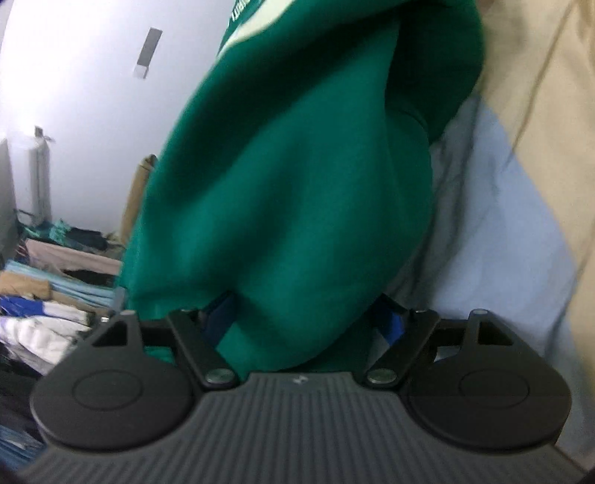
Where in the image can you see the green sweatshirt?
(290, 179)

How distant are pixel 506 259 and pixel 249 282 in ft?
0.351

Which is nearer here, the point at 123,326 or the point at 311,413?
the point at 311,413

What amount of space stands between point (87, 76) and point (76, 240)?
1152 millimetres

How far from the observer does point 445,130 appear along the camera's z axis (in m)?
0.115

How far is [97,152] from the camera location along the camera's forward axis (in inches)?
63.26

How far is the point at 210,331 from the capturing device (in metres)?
0.094

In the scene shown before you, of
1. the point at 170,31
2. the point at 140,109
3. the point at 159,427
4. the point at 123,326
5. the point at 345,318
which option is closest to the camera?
the point at 159,427

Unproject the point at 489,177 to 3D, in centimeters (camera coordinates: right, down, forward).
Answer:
(7.6, -2.1, 9.2)

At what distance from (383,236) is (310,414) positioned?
65mm

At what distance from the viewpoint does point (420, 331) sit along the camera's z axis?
7.5 centimetres

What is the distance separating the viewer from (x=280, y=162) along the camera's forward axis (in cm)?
9.9

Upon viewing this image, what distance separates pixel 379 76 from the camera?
0.082 meters

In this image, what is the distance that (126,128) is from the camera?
1580mm

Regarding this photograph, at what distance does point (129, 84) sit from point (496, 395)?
6.751ft

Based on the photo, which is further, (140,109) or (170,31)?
(140,109)

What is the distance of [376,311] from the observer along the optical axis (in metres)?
0.115

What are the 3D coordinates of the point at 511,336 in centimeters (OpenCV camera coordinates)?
(6.9, 3.5, 6.6)
